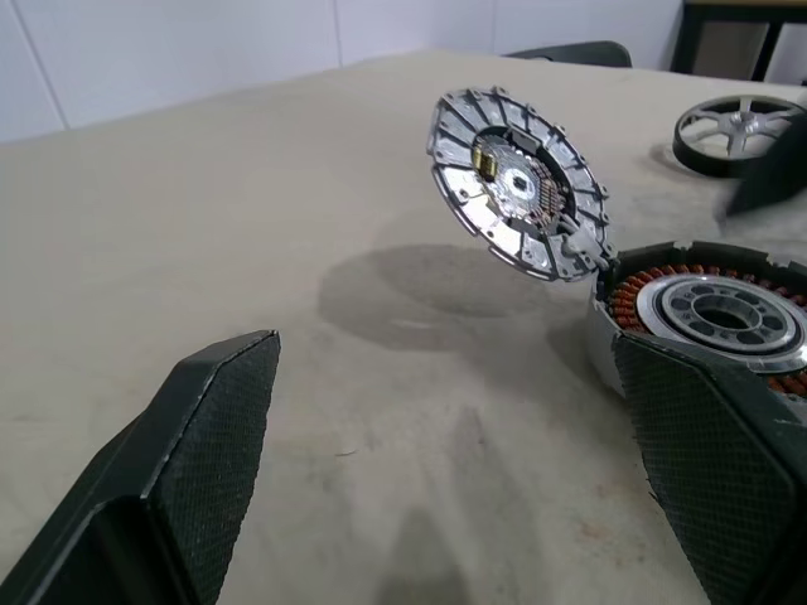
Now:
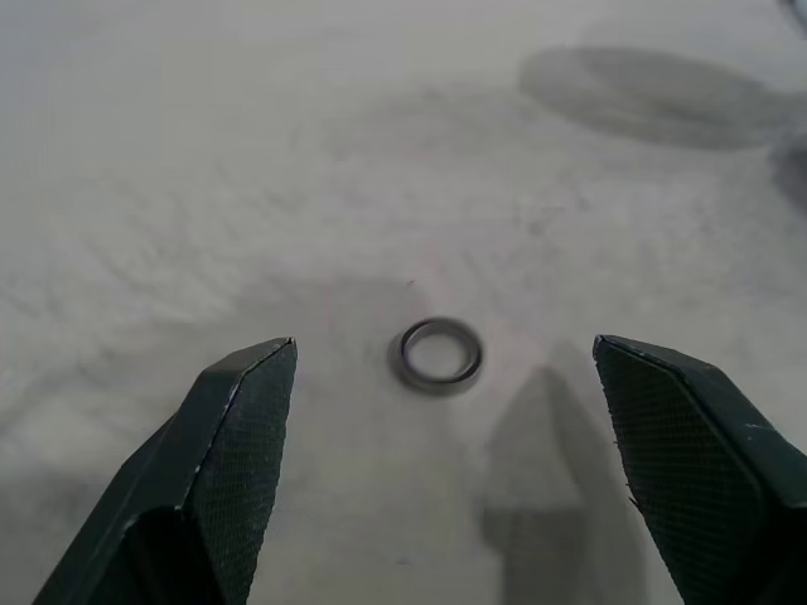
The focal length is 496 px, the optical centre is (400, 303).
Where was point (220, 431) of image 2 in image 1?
on the gripper
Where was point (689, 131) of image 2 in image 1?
[469, 327]
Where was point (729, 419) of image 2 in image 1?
on the gripper
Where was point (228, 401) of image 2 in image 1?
on the gripper
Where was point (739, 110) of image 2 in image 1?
[510, 292]
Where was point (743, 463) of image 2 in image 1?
on the gripper
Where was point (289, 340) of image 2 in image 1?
on the gripper
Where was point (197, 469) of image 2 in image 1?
on the gripper
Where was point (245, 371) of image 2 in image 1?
on the gripper
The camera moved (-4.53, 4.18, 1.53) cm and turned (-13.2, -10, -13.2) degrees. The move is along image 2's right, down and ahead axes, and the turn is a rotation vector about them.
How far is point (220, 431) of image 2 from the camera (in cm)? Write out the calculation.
Match in image 1: it moves with the camera, so can't triangulate
Depth by eye ≈ 6.7 cm
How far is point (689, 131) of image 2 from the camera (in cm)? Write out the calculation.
Match in image 1: (469, 327)
Lens distortion: small
Corrected for the turn = (469, 327) rotated by (13.2, 10, 13.2) degrees = (567, 238)
Disparity in x = 567 - 689 = -122 px
Pixels from centre = 567 - 400 = 167 px
Depth = (focal length · move right - pixels from centre · move ahead) / disparity = (496 · (-4.53) - 167 · 1.53) / (-122) = (-2246.88 - 255.51) / (-122) = -2502.39 / (-122) = 20.5 cm
